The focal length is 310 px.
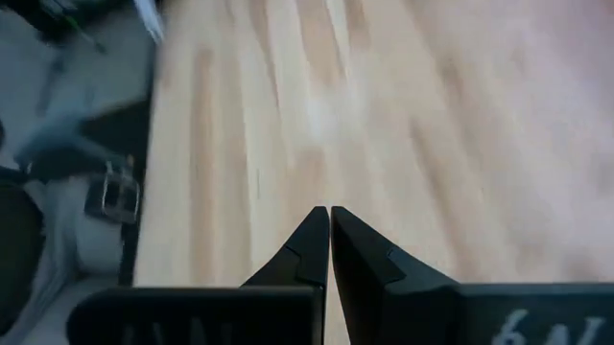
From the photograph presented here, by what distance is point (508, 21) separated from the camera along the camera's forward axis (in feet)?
1.082

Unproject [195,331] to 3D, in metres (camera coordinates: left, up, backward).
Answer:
(0.012, -0.018, -0.035)

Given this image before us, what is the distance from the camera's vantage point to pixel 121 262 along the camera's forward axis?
13.34 inches

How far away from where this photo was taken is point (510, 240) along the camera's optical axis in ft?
0.783

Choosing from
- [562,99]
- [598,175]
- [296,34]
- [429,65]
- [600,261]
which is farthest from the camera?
[296,34]

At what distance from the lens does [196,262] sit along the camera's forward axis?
0.313 m

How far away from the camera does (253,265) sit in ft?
0.959

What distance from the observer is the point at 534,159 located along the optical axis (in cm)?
26.0

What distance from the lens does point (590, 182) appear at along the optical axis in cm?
24.0

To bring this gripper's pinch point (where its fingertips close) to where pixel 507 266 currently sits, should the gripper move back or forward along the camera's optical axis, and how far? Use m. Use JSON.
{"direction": "forward", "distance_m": 0.123}

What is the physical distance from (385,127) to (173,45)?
1.256 ft

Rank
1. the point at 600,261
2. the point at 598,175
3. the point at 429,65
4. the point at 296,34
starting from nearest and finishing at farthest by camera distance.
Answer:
the point at 600,261
the point at 598,175
the point at 429,65
the point at 296,34

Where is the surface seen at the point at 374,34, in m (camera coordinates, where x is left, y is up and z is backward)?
(-0.085, 0.166, -0.380)

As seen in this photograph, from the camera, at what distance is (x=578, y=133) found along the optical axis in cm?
25.8

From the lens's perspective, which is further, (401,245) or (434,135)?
(434,135)

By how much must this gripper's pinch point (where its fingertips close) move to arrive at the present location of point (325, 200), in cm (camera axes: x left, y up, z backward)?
(-0.9, -1.2, -19.1)

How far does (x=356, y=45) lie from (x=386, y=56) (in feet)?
0.142

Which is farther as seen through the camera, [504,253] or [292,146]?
[292,146]

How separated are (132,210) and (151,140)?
0.327 feet

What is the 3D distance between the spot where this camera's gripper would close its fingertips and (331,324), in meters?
0.177

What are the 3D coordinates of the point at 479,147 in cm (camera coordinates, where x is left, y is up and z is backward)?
(-15.7, 2.0, -27.9)

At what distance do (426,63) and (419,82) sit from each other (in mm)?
27

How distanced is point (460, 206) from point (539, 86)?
14.2 cm

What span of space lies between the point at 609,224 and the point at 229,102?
0.386 metres

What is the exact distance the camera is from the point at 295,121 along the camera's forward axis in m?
0.356

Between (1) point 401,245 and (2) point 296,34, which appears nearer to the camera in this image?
(1) point 401,245

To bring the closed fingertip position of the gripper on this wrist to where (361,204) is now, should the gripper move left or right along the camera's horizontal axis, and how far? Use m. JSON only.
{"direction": "right", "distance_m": 0.041}
